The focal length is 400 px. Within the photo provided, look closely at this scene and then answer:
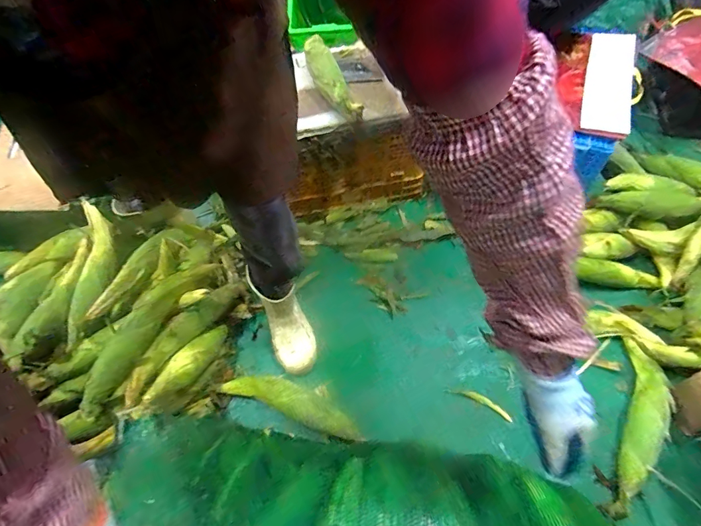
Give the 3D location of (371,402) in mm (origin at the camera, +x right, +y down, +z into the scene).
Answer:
(60, 403, 1148)

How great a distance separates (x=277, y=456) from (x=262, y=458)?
0.086 ft

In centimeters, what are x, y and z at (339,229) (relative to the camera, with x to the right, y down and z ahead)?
(-3.6, -10.7, 127.3)

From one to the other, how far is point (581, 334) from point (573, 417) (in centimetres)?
10.7

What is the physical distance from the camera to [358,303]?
1236mm

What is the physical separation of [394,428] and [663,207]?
3.190ft

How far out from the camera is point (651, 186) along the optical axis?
3.799ft

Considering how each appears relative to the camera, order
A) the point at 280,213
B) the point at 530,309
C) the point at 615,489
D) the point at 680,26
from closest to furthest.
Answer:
the point at 530,309
the point at 280,213
the point at 615,489
the point at 680,26

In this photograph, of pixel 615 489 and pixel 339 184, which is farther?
pixel 339 184

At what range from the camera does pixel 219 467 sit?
64.0cm

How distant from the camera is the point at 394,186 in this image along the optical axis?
126.8 cm

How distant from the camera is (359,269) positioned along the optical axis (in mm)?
1224

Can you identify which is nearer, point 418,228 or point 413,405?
point 413,405

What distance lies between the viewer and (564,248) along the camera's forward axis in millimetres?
305

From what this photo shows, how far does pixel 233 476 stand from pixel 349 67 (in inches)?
41.98

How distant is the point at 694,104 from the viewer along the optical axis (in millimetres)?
1350

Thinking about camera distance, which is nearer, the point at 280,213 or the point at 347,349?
the point at 280,213

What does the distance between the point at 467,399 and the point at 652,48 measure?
1369 millimetres

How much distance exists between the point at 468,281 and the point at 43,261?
118.9cm

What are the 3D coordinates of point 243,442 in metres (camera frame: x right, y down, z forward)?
(-0.184, 0.307, 0.676)

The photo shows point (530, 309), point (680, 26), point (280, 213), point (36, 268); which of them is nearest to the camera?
point (530, 309)

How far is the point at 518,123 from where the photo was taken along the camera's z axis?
0.798 ft

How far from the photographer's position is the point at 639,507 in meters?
0.86
